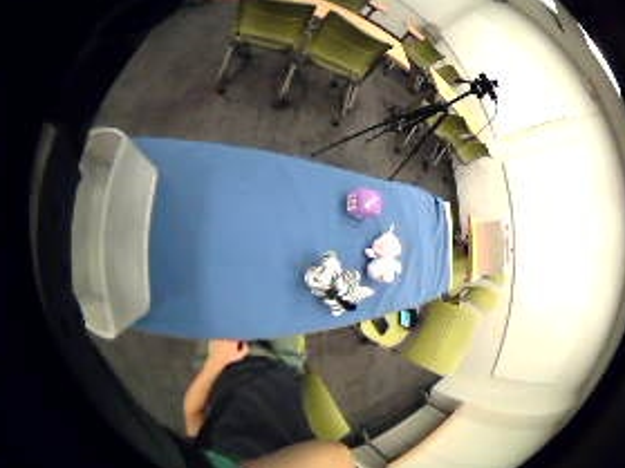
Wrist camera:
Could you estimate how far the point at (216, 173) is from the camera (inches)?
Looking through the camera, the point at (216, 173) is about 13.4 in away.
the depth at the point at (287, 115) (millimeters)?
The camera sees the point at (287, 115) at a depth of 1247 mm.
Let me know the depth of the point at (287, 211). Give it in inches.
Seen from the camera, the point at (287, 211) lies at a depth of 16.1 in.
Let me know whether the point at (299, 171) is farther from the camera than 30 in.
no
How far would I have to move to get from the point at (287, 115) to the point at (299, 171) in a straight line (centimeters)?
The Euclidean distance from the point at (287, 115) to the point at (299, 171) measures 119.0 cm.
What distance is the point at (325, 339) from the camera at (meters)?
The distance between the lens and the point at (325, 339) is 1.325 m.
